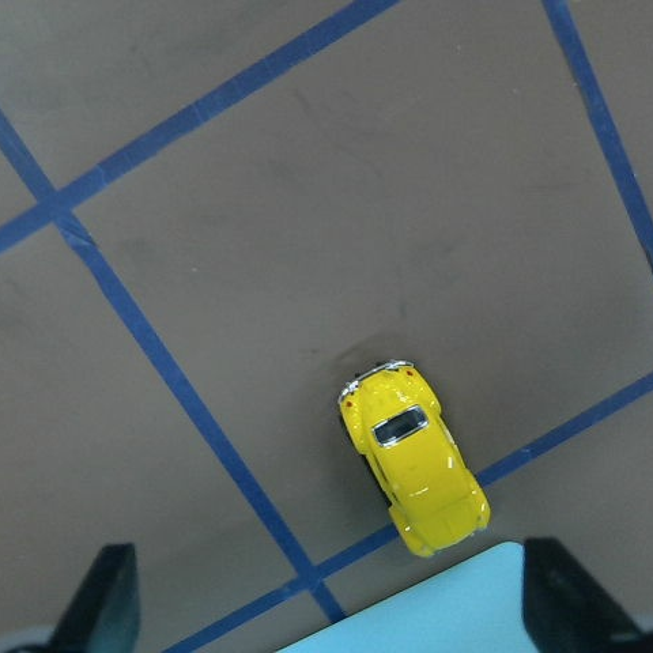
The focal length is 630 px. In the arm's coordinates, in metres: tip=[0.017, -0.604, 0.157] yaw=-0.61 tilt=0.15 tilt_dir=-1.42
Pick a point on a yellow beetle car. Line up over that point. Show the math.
Yellow beetle car: pixel (389, 407)
Spot straight below the gripper: (269, 372)
Offset right in the picture ≈ 0.054 m
Offset up in the picture ≈ -0.011 m
Picture right, in the arm's axes = (cos(yaw), sin(yaw)) = (cos(-0.61), sin(-0.61)) = (0.820, -0.573)
Picture up, in the arm's axes = (-sin(yaw), cos(yaw)) = (0.573, 0.820)
Move = offset right × picture right + offset up × picture up = 0.054 × (0.820, -0.573) + (-0.011) × (0.573, 0.820) = (0.038, -0.040) m
New position = tip + move = (0.017, -0.604) + (0.038, -0.040) = (0.055, -0.644) m
Length of the move = √(0.038² + (-0.040)²) = 0.055 m
Lined up before moving (within 0.02 m)? 0.055 ≥ 0.02, so no
